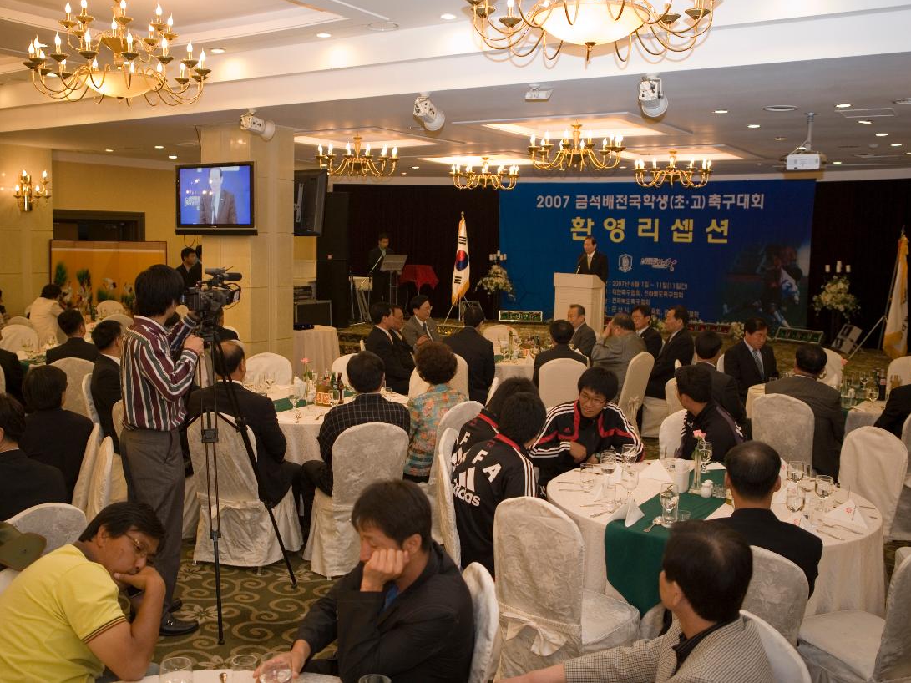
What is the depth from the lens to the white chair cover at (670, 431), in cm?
492.2
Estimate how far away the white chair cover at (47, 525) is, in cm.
310.5
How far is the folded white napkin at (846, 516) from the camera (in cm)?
367.2
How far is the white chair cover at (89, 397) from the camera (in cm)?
593.0
